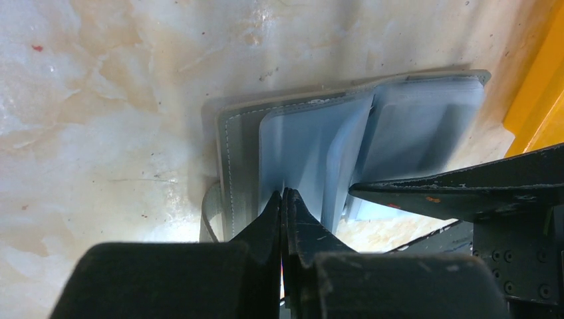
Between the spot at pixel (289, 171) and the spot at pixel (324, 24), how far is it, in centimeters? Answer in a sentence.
distance from the spot at pixel (324, 24) to the spot at pixel (289, 171) is roughly 6.7 centimeters
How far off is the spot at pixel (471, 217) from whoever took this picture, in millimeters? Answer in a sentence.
The range from the camera to the spot at pixel (471, 217) is 159 millimeters.
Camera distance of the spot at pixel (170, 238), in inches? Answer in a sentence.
The z-distance from the camera to the spot at pixel (170, 238) is 5.7 inches.
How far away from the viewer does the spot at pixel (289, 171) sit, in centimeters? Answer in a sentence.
The range from the camera to the spot at pixel (289, 171) is 14.1 centimeters.
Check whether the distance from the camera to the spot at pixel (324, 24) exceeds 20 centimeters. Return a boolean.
False
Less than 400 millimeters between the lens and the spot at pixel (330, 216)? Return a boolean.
True
